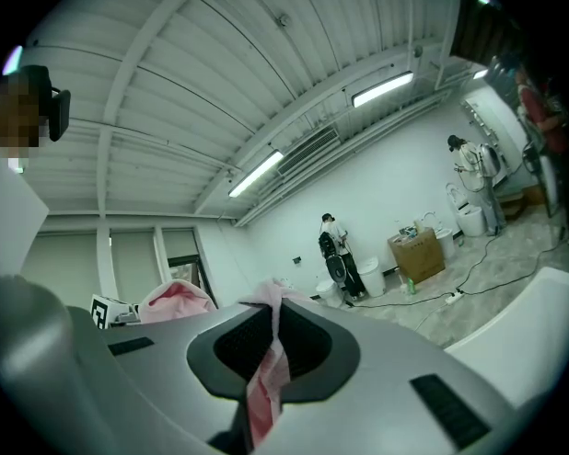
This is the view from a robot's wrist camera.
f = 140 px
### From the camera, how far is the spot at [315, 254] (m)?
3.06 meters

### Give the depth of the spot at [168, 130] relative to the camera. Measure in m.
1.10 meters

### does the spot at [292, 146] exceed 5 meters in distance from the camera
no

### Which has the lower depth value, the spot at [381, 275] or the spot at [285, 188]?
the spot at [381, 275]

### What depth does the camera see the spot at [224, 146] at (m)?
1.74 meters

### How far off is the spot at [394, 284] from whoever took this picture (m)?
1.88 meters

